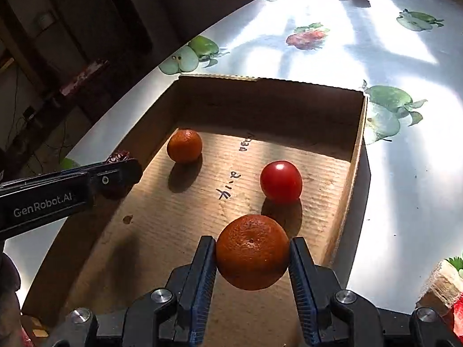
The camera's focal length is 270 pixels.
Operator: Camera distance of the shallow cardboard tray located at (115, 252) (centimeters)?
Robot: 21.0
Operator: Give your best guess for how wide the mandarin located at (252, 246) is. Give it in centimeters.
Robot: 3.0
Operator: Based on this photo, what's the distance between the cherry tomato located at (279, 179) and the shallow cardboard tray located at (115, 252) (centimeters)?
Robot: 15.2
Operator: Is the breadth of the cherry tomato located at (279, 179) smaller than 7 centimetres? (Y/N)
Robot: Y.
Operator: What is the depth value of the mandarin located at (252, 246) (centimeters)?
Robot: 10.7
Operator: Work out how far the cherry tomato located at (279, 179) is from the camera's viewpoint. Give it in centimeters.
Robot: 18.3
